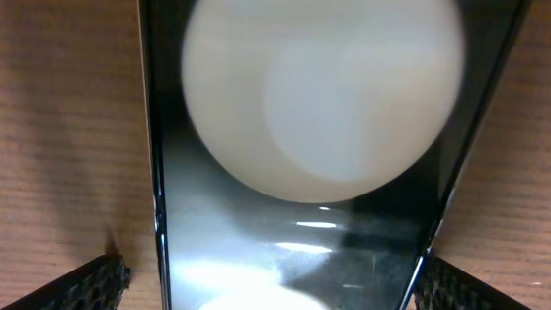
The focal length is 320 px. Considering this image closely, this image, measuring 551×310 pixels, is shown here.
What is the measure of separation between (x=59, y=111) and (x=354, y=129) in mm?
69

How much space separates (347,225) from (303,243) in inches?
0.51

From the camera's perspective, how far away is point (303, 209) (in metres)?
0.084

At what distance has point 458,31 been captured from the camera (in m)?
0.067

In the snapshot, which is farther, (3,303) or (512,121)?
(3,303)

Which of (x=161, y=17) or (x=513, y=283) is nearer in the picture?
(x=161, y=17)

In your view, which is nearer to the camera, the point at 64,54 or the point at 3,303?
the point at 64,54

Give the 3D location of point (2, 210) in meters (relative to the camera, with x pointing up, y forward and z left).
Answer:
(-0.015, 0.086, 0.075)

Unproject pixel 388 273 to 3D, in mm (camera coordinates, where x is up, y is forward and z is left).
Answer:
(-35, 93, -33)

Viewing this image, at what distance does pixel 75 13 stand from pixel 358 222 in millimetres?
82

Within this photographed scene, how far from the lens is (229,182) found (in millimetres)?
81

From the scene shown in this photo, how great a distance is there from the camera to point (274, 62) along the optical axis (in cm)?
6.9

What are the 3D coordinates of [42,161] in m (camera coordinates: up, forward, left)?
(-0.002, 0.080, 0.059)

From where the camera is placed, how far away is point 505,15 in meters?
0.066

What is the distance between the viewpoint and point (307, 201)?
0.083 meters

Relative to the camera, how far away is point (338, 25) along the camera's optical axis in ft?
0.215

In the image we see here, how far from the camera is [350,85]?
2.78 inches

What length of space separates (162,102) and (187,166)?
0.66 inches

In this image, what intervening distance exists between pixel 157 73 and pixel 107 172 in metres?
0.030

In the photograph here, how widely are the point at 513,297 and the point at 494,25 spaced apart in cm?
8.4

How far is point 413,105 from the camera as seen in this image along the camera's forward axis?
0.239 feet
